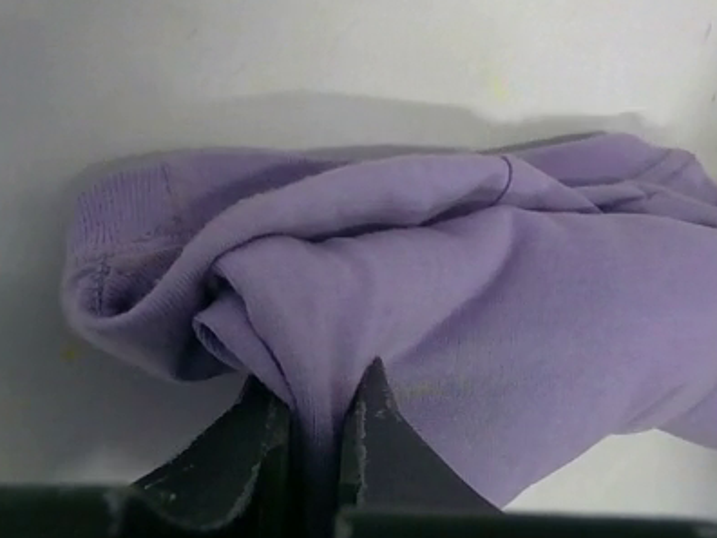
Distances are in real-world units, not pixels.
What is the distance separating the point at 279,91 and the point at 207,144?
22mm

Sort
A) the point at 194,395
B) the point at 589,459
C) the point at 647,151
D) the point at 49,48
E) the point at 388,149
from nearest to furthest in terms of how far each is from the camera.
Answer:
the point at 49,48
the point at 194,395
the point at 388,149
the point at 647,151
the point at 589,459

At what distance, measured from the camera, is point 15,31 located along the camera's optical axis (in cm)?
12.3

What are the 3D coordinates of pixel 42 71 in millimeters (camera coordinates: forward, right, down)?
(128, -57, -36)

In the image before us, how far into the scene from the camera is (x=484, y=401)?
157mm

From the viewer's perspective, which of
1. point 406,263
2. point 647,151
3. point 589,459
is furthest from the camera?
point 589,459

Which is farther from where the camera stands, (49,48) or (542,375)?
(542,375)

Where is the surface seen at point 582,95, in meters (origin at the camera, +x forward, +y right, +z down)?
(0.253, 0.080, -0.062)

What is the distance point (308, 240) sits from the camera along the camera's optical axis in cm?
14.7

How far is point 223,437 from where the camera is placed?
0.315 ft

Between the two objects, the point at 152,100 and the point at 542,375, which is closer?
the point at 152,100

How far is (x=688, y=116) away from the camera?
1.050ft

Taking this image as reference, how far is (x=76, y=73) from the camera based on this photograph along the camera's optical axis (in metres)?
0.132

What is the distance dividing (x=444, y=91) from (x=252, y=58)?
0.066m

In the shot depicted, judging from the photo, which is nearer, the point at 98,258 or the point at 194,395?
the point at 98,258

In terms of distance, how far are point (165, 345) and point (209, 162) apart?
0.042 m

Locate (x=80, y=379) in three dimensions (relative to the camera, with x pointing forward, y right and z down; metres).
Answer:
(0.148, -0.058, 0.023)

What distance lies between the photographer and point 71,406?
0.148 meters

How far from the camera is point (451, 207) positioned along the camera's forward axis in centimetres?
17.7

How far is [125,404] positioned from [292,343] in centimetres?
6.1

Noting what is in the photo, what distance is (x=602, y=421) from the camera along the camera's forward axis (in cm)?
17.7

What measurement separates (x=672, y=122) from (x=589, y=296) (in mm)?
174

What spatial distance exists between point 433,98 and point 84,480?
0.436 feet
